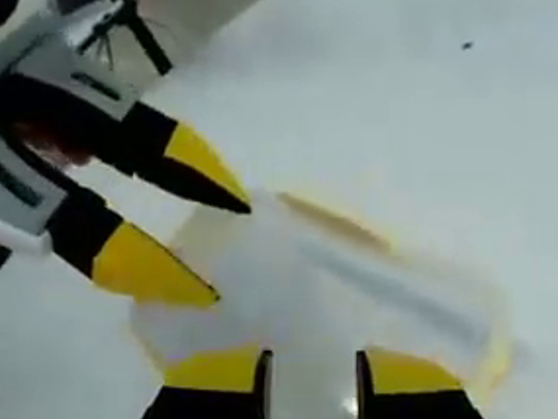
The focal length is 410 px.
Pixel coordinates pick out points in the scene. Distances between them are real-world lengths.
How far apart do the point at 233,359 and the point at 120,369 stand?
23.2 centimetres

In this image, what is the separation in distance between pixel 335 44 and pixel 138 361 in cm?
40.1

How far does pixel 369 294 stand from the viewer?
0.240 m

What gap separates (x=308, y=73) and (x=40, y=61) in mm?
336

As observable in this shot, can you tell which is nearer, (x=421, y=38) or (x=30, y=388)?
(x=30, y=388)

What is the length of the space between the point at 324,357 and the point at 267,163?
7.67 inches

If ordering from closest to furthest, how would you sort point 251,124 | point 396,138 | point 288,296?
point 288,296 < point 396,138 < point 251,124

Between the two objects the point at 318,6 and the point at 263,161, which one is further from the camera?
the point at 318,6

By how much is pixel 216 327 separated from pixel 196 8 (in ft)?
15.237

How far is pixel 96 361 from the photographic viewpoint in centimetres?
30.6

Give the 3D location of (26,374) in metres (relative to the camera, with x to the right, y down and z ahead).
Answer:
(-0.252, 0.170, 0.335)

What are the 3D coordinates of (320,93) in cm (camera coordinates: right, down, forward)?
(4.1, -11.8, 40.8)

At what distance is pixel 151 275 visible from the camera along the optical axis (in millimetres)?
145

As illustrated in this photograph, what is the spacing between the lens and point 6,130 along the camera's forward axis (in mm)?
141

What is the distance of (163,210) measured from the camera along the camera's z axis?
0.399 meters

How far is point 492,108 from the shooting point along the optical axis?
0.935 ft

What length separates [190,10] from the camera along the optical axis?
4221mm

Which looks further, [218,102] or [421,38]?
[218,102]

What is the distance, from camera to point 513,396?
0.532ft

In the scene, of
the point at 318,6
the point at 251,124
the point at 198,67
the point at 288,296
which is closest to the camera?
the point at 288,296

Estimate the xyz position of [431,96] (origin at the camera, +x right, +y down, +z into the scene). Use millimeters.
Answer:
(129, -94, 326)

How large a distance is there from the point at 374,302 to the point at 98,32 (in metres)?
0.617

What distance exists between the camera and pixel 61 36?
0.541 ft
